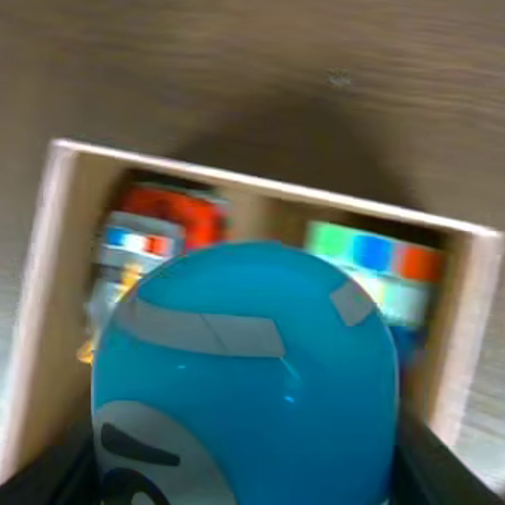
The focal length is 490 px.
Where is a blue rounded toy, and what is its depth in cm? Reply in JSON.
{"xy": [248, 362], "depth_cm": 6.8}
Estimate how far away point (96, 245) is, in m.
0.259
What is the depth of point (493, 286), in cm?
27.5
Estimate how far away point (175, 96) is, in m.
0.312
